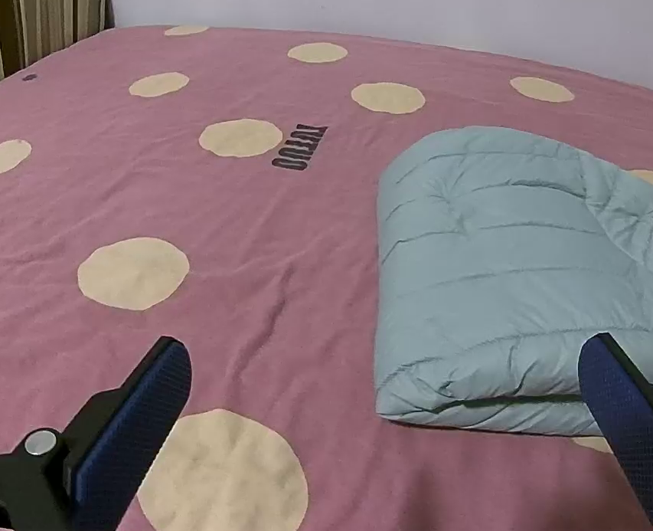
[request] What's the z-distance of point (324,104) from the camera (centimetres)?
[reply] 65.5 centimetres.
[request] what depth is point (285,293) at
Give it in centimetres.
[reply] 38.6 centimetres, roughly.
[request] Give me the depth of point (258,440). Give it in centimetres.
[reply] It's 28.6 centimetres away.
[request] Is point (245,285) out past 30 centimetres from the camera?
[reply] Yes
